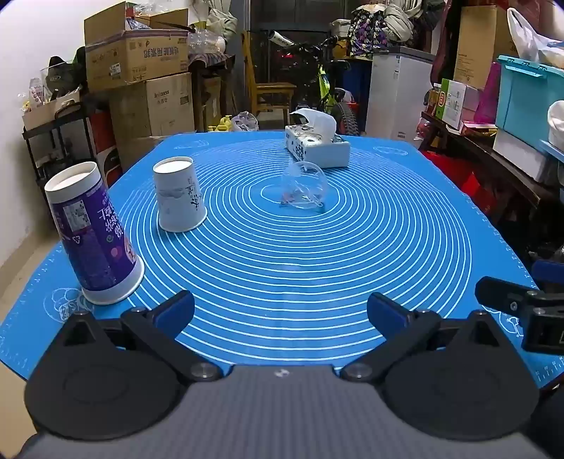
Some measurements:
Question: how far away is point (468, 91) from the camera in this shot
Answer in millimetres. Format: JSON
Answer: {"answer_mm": 769}

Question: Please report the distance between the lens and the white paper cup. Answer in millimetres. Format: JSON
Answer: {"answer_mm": 289}

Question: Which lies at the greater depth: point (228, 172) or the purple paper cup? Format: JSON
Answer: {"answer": "point (228, 172)"}

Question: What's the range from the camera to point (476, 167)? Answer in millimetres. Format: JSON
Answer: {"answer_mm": 867}

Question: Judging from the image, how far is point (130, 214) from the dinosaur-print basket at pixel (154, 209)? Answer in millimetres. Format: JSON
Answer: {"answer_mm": null}

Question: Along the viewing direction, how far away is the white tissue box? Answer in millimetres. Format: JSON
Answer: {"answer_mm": 442}

